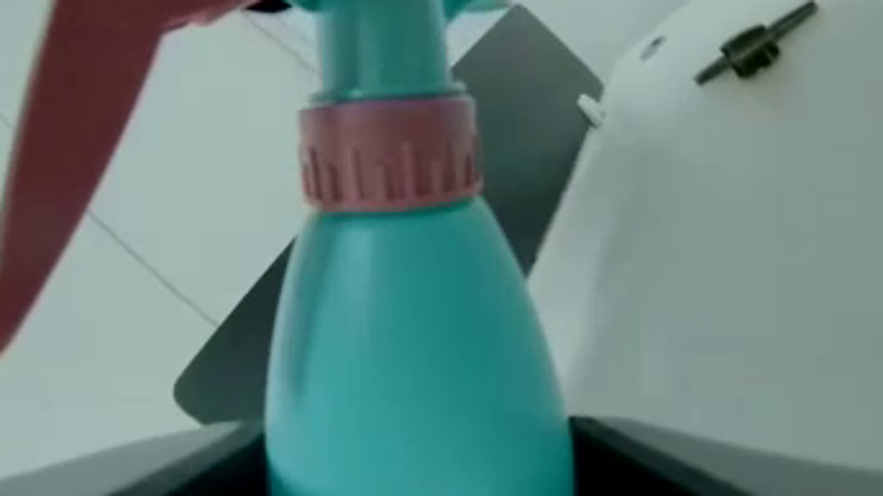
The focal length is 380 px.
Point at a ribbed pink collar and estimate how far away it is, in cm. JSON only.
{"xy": [387, 152], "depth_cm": 7.9}
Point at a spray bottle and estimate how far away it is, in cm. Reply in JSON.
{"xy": [421, 395], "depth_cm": 7.7}
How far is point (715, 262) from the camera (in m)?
0.24
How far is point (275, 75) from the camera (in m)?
0.73
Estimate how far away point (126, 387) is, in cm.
44.5
